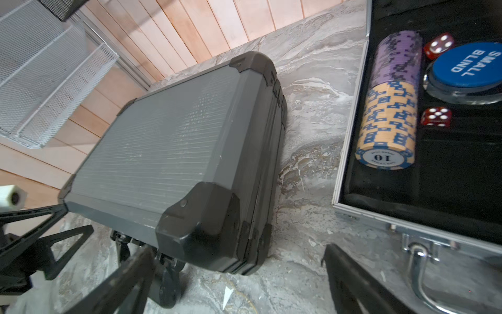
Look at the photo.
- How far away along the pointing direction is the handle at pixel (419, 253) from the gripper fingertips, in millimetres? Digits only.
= 19
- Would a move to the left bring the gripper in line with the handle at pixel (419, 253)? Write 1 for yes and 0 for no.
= 0
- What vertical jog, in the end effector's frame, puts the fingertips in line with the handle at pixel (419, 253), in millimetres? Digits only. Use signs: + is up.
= -23
